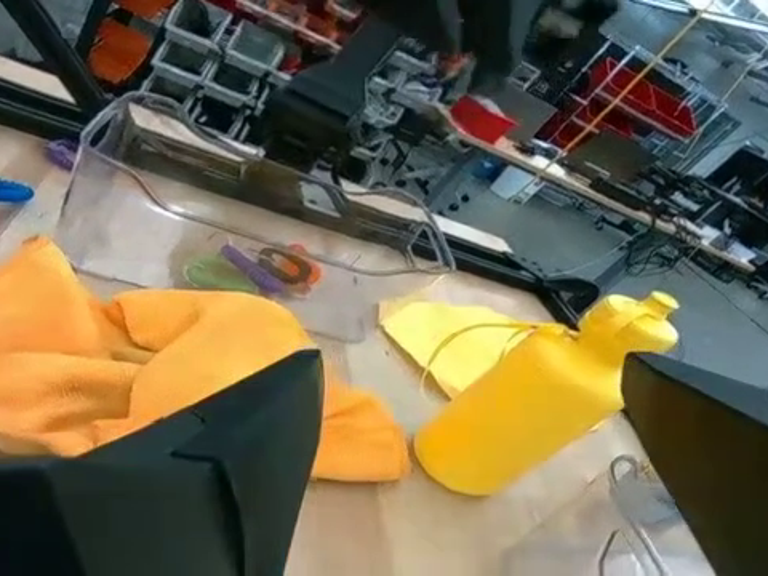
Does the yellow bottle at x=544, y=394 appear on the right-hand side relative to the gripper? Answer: yes
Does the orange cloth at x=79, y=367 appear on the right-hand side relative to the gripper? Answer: no
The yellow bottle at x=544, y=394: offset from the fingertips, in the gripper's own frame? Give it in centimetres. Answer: 6.6 cm to the right, then 12.2 cm down, then 19.0 cm forward
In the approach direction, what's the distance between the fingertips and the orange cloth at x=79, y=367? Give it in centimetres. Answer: 14.9 cm
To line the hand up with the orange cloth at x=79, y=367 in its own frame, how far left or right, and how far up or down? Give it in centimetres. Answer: 18.7 cm to the left, then 8.1 cm down
